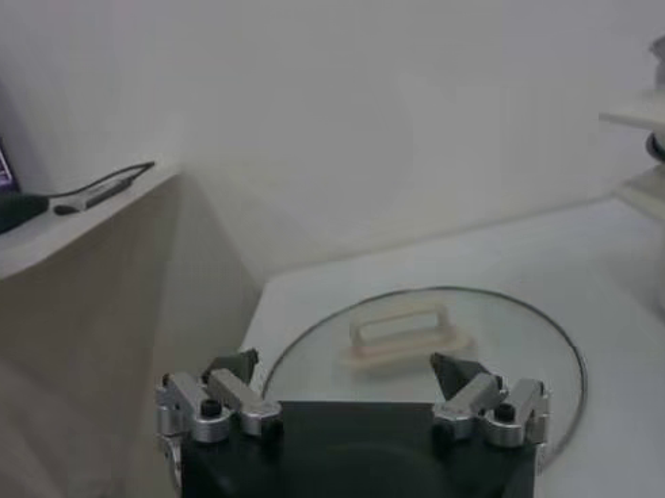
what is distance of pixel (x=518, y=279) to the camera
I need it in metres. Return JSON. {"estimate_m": 0.496}
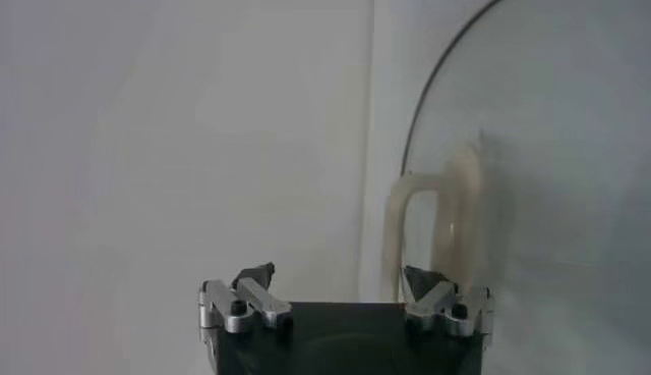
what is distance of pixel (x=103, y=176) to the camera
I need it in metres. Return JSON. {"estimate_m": 0.428}
